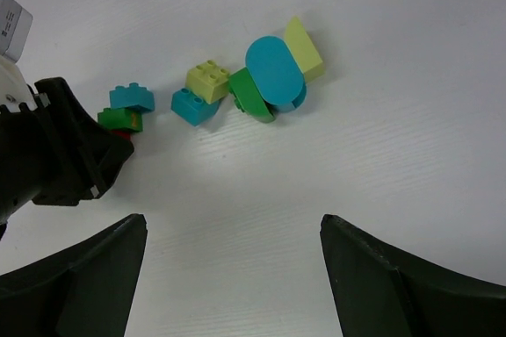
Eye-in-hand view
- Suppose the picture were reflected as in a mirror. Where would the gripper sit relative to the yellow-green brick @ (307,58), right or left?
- Right.
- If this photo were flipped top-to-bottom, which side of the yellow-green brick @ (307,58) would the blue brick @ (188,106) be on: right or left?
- Left.
